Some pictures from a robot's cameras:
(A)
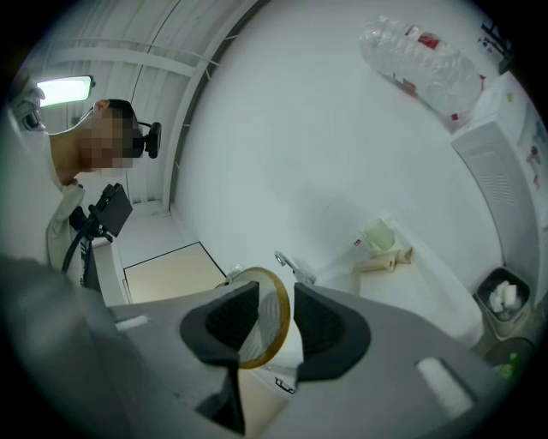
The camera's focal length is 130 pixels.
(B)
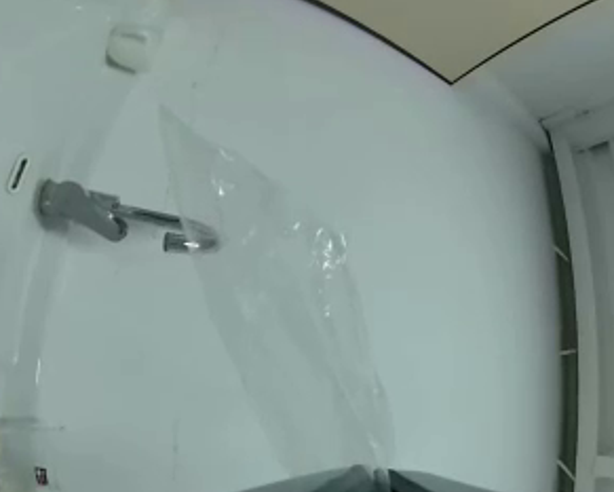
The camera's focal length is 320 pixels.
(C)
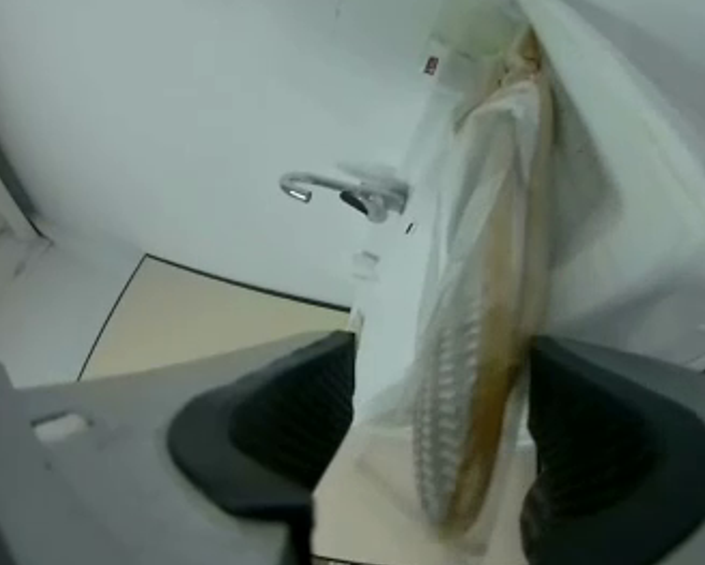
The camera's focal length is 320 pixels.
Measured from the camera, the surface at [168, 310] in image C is 141.6 centimeters away.
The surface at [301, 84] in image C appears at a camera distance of 55.3 centimeters.
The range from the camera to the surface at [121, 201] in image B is 50.4 centimeters.
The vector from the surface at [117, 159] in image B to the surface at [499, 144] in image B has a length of 147.1 centimeters.
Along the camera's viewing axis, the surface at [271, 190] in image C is 85.3 centimeters out.
